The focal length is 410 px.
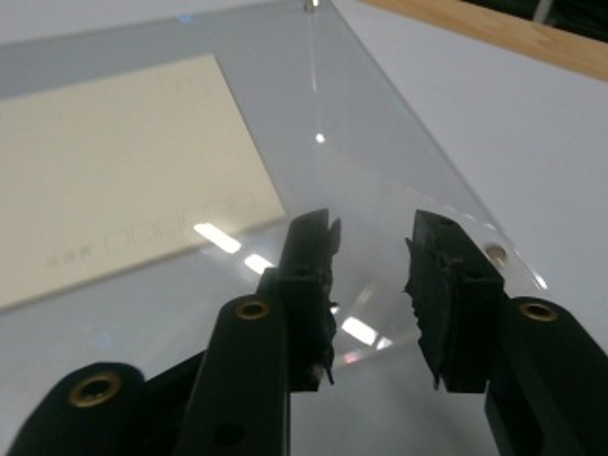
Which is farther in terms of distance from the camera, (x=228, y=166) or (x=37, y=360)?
(x=228, y=166)

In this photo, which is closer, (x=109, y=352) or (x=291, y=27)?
(x=109, y=352)

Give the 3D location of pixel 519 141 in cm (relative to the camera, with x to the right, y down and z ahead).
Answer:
(10.6, -4.3, 19.6)

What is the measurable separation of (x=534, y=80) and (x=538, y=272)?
0.435 ft

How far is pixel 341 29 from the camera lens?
26.6cm

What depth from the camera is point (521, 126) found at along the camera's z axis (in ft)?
0.666

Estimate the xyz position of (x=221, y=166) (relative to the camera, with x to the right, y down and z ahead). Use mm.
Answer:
(-38, -29, 194)

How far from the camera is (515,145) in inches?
7.68

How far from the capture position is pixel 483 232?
0.165 metres

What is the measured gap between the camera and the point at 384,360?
13.6cm

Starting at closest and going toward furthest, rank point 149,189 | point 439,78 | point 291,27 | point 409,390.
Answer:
point 409,390, point 149,189, point 439,78, point 291,27

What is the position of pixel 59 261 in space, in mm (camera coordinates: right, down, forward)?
(-94, 13, 165)

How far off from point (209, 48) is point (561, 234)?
0.219 meters

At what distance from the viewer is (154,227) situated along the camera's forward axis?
0.569ft

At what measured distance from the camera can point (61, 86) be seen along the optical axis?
23.6cm

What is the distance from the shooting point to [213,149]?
0.201m

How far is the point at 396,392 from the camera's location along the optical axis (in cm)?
12.9

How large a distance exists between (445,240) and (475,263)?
10 millimetres

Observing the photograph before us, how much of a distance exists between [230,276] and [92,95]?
0.144 meters

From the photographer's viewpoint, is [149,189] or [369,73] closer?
[149,189]

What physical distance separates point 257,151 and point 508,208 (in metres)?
0.116

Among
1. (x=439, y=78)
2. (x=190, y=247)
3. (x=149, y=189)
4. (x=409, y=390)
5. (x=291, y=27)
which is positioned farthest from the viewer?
(x=291, y=27)

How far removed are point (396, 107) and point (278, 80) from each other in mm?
68
